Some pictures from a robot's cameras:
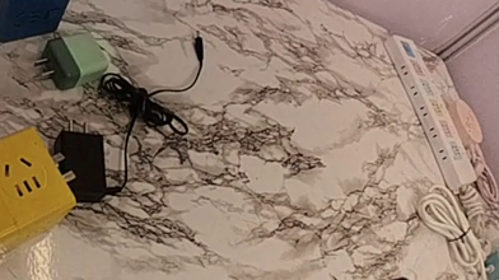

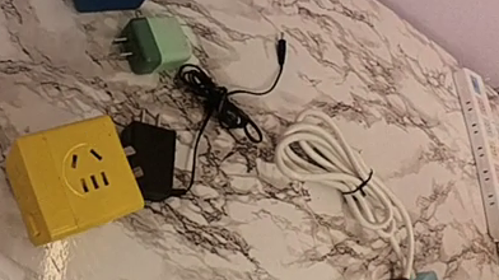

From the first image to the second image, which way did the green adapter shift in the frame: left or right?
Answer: Right.
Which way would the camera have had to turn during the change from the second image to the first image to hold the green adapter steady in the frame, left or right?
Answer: Left.
